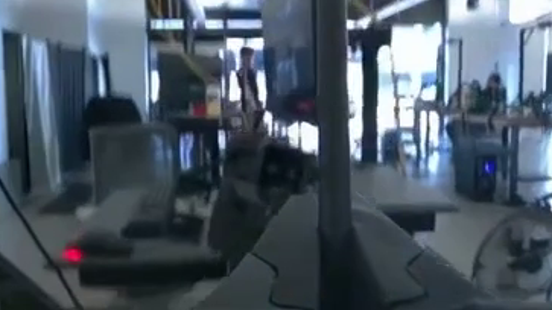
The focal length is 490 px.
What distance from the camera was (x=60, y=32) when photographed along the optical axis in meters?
4.797

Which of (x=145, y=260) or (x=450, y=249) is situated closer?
(x=145, y=260)

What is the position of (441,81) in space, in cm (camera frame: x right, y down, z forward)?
(169.8, -75.9, 500.6)

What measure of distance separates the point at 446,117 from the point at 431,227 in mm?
4304

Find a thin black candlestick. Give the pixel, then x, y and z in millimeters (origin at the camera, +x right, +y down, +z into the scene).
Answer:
(327, 79), at (10, -15, 95)

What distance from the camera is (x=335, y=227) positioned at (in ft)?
0.283

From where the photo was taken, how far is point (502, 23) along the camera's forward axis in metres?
5.007

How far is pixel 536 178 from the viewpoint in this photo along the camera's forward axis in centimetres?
488.3

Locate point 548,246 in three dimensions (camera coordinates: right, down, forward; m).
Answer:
(1.575, 0.529, 2.867)

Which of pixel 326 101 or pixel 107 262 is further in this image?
pixel 107 262

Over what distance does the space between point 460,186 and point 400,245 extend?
524.1 cm

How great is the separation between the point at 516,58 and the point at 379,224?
559.7cm

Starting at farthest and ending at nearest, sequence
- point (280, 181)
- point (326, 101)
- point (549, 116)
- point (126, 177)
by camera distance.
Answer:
point (549, 116)
point (126, 177)
point (280, 181)
point (326, 101)

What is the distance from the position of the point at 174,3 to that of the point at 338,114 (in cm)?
497.4

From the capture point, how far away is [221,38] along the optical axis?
471.3cm

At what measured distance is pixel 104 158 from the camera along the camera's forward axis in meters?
2.636

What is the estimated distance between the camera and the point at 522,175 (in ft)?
16.076

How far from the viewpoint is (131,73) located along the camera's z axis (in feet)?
15.705
